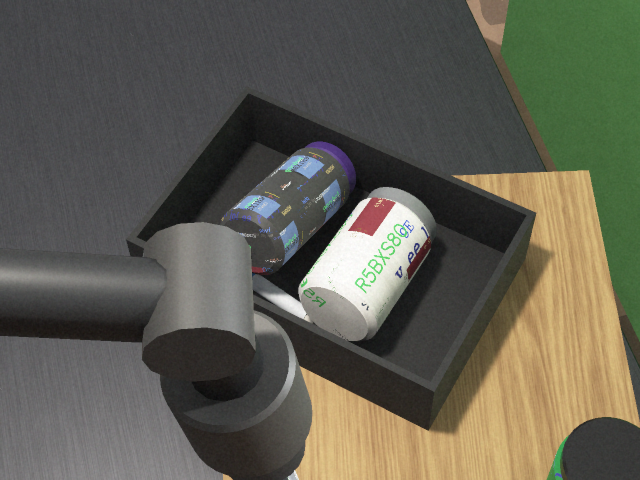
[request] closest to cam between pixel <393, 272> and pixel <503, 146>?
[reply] Pixel <393, 272>.
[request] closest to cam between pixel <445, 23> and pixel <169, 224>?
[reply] Pixel <169, 224>.
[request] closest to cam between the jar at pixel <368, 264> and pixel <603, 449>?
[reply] Pixel <603, 449>.
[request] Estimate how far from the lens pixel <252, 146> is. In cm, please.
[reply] 120.2cm.
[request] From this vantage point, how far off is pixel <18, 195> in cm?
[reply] 117.6cm.
